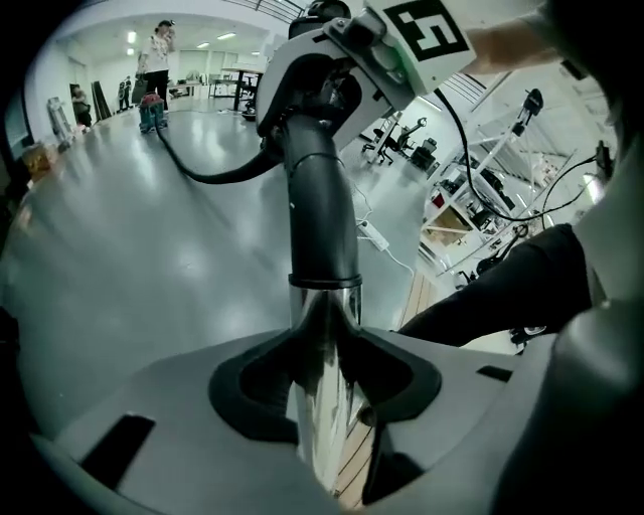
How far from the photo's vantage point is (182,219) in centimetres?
55.6

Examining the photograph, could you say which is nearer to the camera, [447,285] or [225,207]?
[225,207]

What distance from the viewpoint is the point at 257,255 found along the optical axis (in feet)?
1.968

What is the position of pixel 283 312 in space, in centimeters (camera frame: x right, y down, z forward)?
(-13.9, 21.1, 51.5)

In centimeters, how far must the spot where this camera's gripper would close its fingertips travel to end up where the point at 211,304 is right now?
52.1

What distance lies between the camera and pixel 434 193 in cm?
265.5

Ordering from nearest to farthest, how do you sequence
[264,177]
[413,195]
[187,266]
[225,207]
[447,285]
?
[187,266] → [225,207] → [264,177] → [447,285] → [413,195]

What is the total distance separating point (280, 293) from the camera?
1.802ft

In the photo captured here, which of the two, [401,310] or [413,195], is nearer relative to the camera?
[401,310]

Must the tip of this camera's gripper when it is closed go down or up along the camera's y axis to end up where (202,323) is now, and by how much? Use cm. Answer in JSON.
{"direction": "down", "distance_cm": 17.5}

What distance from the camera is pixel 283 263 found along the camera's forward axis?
2.047ft

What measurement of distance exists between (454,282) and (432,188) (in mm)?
2019

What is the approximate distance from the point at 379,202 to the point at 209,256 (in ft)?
4.447

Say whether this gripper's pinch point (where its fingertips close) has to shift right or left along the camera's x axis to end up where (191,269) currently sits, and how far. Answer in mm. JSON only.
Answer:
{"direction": "left", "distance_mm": 501}

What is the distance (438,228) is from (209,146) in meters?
2.290

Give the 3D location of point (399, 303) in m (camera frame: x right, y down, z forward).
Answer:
(0.407, 0.260, 0.722)

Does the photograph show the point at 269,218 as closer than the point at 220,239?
No

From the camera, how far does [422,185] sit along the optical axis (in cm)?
279.8

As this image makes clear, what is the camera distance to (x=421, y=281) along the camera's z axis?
1054 mm

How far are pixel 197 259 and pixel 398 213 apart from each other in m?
1.548

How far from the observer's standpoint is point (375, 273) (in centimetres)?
77.4

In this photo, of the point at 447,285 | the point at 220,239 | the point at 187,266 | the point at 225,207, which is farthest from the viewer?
the point at 447,285

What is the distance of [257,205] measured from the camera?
76.0 cm

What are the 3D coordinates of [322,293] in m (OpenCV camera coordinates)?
(0.000, 0.023, 0.087)

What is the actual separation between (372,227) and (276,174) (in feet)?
2.534

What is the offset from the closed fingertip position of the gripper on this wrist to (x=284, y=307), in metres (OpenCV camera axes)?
(-0.146, 0.142, 0.416)

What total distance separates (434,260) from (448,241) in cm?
40.5
